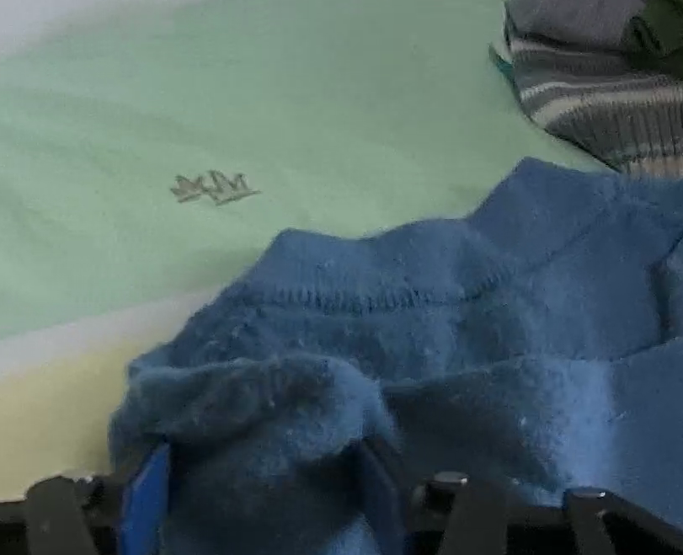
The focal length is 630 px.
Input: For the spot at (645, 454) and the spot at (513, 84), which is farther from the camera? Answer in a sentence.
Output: I'd go with the spot at (513, 84).
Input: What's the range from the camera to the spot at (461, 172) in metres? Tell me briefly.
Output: Around 0.26 m.
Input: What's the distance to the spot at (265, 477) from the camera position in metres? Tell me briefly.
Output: 0.13 m or so.
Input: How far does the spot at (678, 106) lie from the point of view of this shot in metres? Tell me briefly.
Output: Somewhere near 0.25 m.
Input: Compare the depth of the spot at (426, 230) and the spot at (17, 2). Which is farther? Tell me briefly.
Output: The spot at (17, 2).
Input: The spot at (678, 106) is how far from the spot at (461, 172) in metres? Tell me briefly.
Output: About 0.11 m apart.
